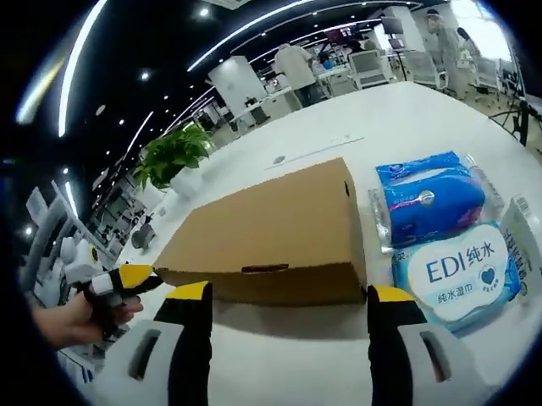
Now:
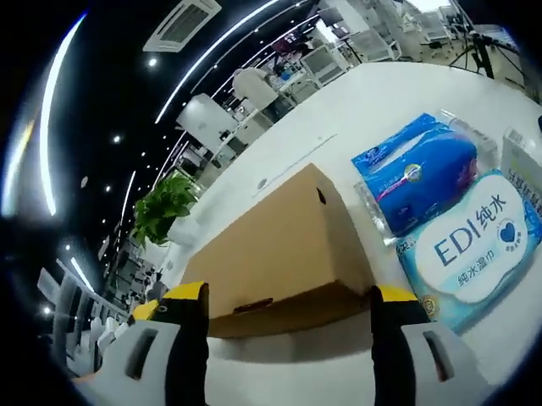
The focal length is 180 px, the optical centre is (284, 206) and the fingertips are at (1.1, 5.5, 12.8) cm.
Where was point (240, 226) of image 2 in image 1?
[253, 194]
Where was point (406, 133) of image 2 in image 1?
[431, 162]
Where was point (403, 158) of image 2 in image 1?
[421, 183]
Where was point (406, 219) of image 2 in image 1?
[407, 235]
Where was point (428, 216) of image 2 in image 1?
[425, 239]
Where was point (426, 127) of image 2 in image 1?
[449, 164]
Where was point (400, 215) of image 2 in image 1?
[403, 230]
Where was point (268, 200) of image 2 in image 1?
[290, 178]
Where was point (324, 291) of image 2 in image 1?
[337, 269]
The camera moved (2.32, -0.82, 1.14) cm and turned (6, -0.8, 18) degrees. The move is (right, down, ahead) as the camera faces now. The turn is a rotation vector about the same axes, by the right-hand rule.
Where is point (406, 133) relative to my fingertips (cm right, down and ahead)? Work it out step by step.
In image 1: (431, 162)
Lens distortion: too large to triangulate
Depth ≈ 16.2 cm
Right of the camera ≈ 14.4 cm
Down from the camera ≈ -8.7 cm
Offset = (right, down, depth) − fingertips = (14.4, -8.7, 16.2) − (1.1, 5.5, 12.8) = (13.3, -14.2, 3.4) cm
If I closed now, would that point be between the fingertips? no
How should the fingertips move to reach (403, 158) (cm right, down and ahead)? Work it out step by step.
In image 1: (421, 183)
Lens distortion: too large to triangulate
Depth ≈ 14.7 cm
Right of the camera ≈ 12.0 cm
Down from the camera ≈ -4.9 cm
Offset = (right, down, depth) − fingertips = (12.0, -4.9, 14.7) − (1.1, 5.5, 12.8) = (10.9, -10.4, 1.9) cm
If I closed now, would that point be between the fingertips? no
